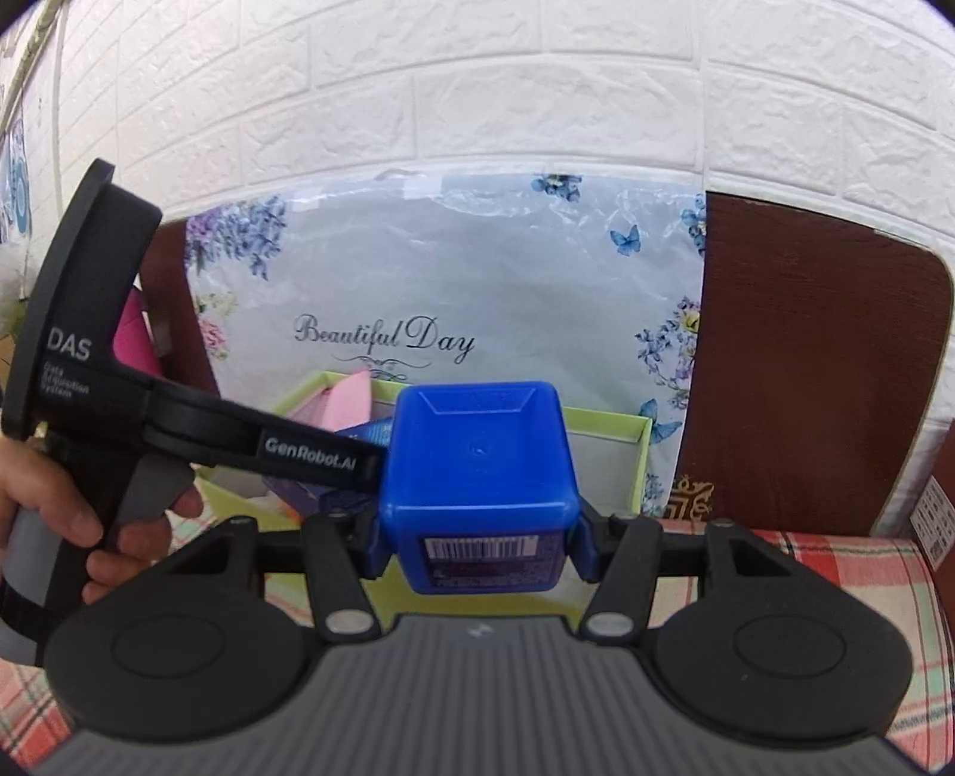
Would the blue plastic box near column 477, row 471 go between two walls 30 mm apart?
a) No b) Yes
a
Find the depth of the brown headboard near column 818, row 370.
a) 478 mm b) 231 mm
b
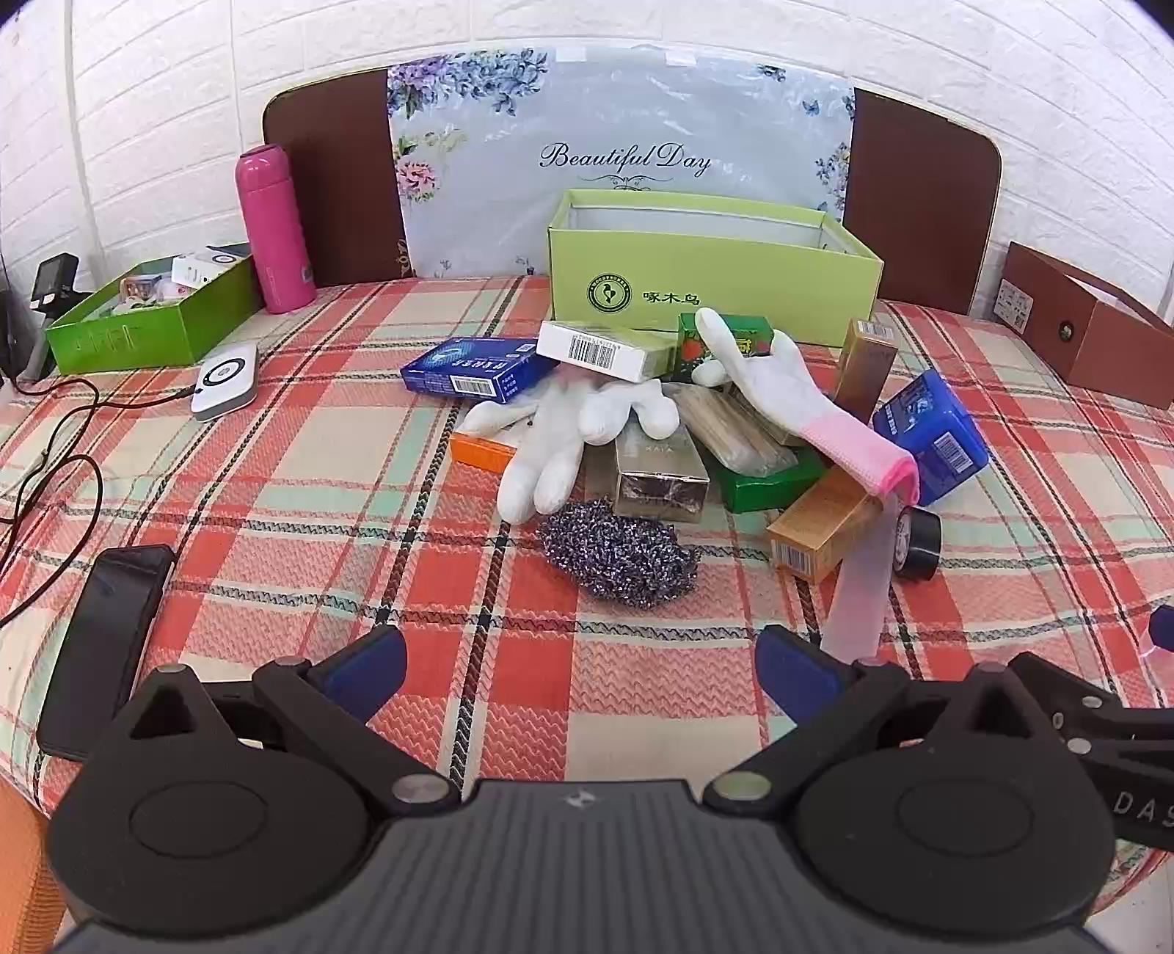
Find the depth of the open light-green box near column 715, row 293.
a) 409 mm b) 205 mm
a
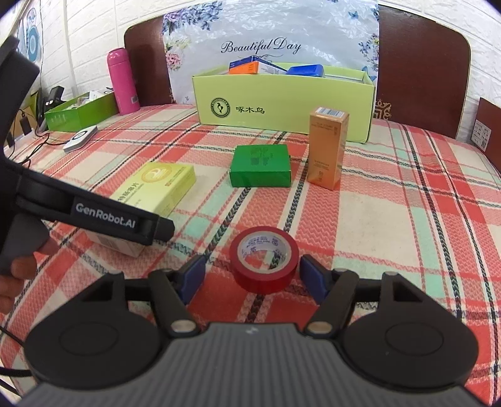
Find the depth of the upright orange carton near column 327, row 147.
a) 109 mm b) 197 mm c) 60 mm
b
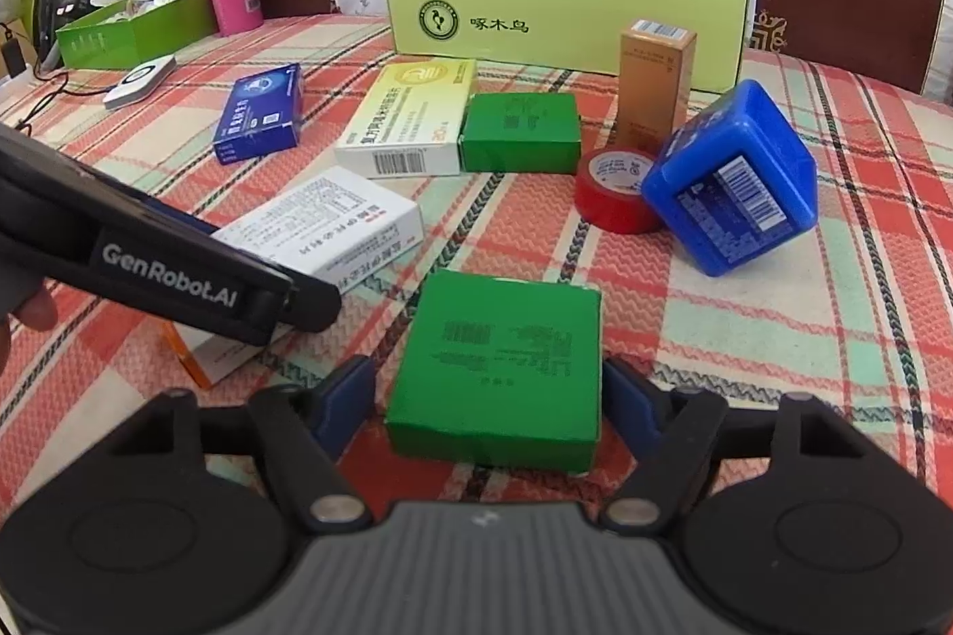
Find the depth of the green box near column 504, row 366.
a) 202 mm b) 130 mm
b
